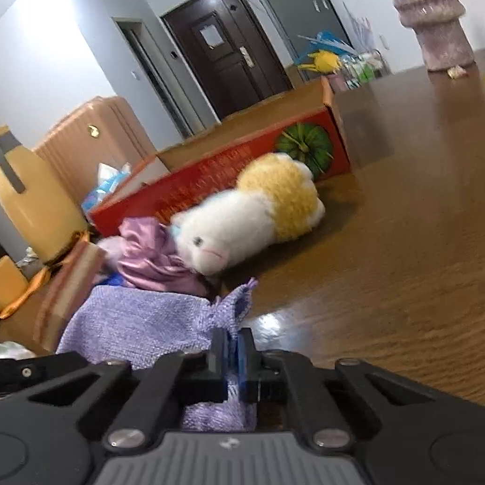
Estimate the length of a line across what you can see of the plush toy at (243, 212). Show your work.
Real size ≈ 11.4 cm
Endpoints: (176, 243), (312, 182)
Size in the image = sqrt((312 - 176)^2 + (243 - 182)^2) = 149 px
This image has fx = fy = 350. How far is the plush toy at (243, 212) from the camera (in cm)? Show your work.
Distance = focal length * real size / size in the image = 350 * 11.4 / 149 = 26.8 cm
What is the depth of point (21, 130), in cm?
295.5
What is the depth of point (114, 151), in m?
0.702
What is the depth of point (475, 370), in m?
0.114
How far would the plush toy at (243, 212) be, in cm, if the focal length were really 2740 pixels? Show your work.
Distance = focal length * real size / size in the image = 2740 * 11.4 / 149 = 209.6 cm
